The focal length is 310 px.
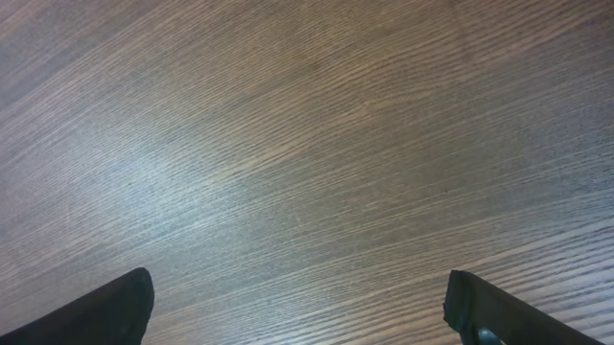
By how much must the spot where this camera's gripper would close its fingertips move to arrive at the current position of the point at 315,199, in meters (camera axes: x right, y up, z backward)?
(0.009, 0.014, -0.139)

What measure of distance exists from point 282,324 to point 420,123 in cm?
18.7

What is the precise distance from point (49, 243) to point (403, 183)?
1.059ft

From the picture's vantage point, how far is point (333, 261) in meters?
0.235

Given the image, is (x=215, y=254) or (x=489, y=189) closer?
(x=489, y=189)

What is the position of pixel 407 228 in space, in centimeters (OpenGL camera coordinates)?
(7.4, -4.1, -22.2)

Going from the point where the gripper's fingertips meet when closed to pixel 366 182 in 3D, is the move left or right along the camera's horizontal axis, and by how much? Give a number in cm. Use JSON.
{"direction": "right", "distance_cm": 4.5}

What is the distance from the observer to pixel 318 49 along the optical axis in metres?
0.222

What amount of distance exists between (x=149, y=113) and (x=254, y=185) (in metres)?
0.108

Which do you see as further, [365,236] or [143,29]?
[143,29]

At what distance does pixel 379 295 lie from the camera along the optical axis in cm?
23.0

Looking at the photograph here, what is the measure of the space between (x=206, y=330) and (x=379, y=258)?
159 millimetres

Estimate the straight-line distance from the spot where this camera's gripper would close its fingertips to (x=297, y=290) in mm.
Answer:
159

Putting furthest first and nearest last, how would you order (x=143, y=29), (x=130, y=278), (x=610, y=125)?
(x=143, y=29), (x=610, y=125), (x=130, y=278)

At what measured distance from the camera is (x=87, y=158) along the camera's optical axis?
0.272m

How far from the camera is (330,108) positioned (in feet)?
0.737

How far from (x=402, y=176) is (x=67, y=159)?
287mm

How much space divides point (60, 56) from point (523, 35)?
358 mm

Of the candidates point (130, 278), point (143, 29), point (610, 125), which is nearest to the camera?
point (130, 278)

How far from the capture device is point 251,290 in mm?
251

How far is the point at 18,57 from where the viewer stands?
27.7 cm

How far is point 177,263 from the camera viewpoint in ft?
0.862

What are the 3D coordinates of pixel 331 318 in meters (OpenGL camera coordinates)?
(0.021, -0.114, -0.240)

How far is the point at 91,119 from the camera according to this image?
0.267m

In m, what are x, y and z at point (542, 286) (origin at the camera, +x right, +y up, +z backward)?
(0.161, -0.077, -0.207)

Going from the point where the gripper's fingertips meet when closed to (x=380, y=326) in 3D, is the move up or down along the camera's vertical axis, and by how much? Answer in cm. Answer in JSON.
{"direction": "down", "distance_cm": 8.1}
